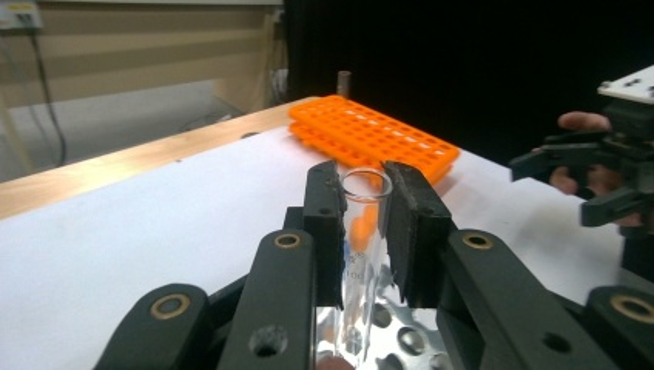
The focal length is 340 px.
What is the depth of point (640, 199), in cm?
26.0
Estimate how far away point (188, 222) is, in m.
0.36
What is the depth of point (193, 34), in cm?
153.9
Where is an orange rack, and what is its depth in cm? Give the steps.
Location: (340, 127)
Edges: (290, 108), (443, 174)
Size in pixels = sqrt((443 - 290)^2 + (174 - 108)^2) = 167 px
True size ≈ 24.9 cm
Depth = focal length * true size / size in pixels = 340 * 24.9 / 167 = 50.7 cm
